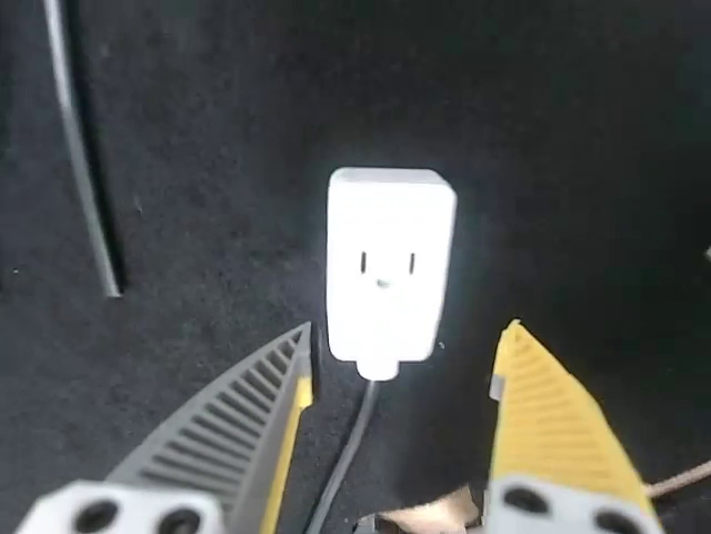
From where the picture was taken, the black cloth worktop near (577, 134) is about 5.0 inches away.
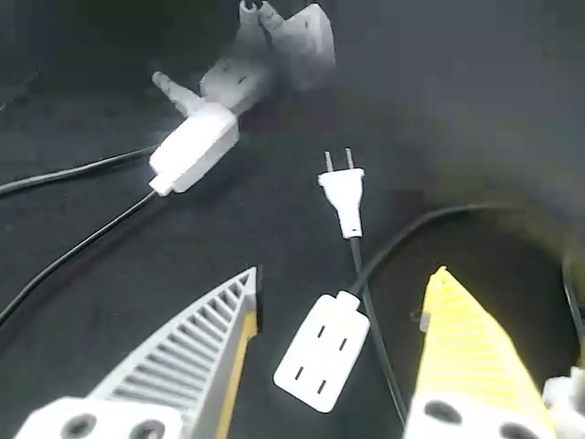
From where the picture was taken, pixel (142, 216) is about 9.1 inches away.
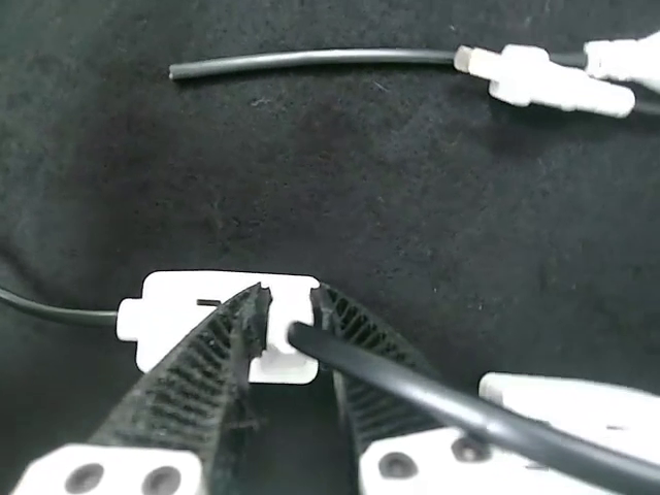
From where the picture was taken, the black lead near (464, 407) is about 3.2 inches away.
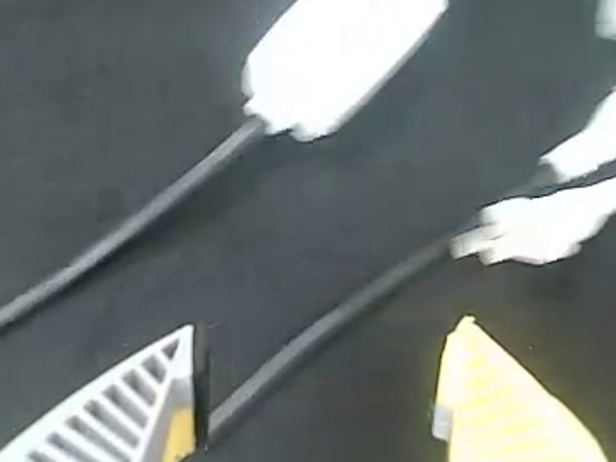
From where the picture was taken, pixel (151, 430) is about 3.9 inches away.
